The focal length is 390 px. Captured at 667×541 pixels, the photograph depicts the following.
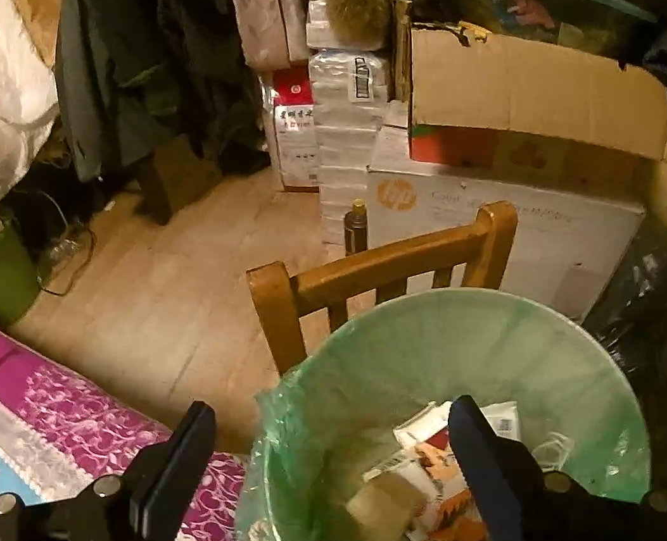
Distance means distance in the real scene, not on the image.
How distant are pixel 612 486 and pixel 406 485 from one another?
163 mm

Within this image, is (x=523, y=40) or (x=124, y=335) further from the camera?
(x=124, y=335)

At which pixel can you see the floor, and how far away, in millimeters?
[178, 297], 1030 millimeters

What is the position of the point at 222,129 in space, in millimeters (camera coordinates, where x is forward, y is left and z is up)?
(1162, 353, 460)

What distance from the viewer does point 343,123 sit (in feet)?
2.780

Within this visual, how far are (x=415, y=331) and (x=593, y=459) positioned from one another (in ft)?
0.570

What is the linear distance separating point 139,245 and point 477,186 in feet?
3.585

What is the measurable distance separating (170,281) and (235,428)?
519 millimetres

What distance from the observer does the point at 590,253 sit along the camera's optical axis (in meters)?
0.580

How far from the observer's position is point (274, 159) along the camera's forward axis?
1.249 m

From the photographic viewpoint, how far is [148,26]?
759 millimetres

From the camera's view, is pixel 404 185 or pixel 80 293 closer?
pixel 404 185

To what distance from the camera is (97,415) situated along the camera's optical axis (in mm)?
247

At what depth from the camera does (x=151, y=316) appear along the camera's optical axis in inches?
38.87

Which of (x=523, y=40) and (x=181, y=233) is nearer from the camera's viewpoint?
(x=523, y=40)

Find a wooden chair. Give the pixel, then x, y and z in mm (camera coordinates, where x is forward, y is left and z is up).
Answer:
(374, 278), at (325, -34, -6)

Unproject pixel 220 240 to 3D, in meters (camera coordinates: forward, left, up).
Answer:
(1.187, 0.353, 0.097)

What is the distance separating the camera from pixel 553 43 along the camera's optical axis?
15.03 inches

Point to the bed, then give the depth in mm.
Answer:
(33,417), 236 mm

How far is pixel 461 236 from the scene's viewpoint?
1.107 ft
